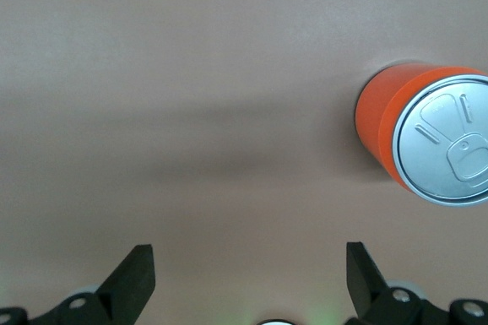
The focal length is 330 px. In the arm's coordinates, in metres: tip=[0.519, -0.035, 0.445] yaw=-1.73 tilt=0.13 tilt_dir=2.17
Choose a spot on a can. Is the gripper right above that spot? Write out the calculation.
Can: at (449, 131)
Going straight down, the gripper lands at: (286, 111)
Gap right in the image: about 0.202 m
Gap up in the image: about 0.009 m (measured parallel to the ground, though from here the point appears below the landing spot)
Image right, in the arm's axes = (cos(yaw), sin(yaw)) = (cos(-1.73), sin(-1.73)) = (-0.159, -0.987)
Image up, in the arm's axes = (-sin(yaw), cos(yaw)) = (0.987, -0.159)
Move = gap right * image right + gap up * image up = 0.202 * (-0.159, -0.987) + 0.009 * (0.987, -0.159) = (-0.023, -0.201) m
Target = tip + move = (0.519, -0.035) + (-0.023, -0.201) = (0.496, -0.236) m
Distance to move = sqrt((-0.023)^2 + (-0.201)^2) = 0.202 m
Lined up (within 0.02 m)? 0.202 >= 0.02, so no
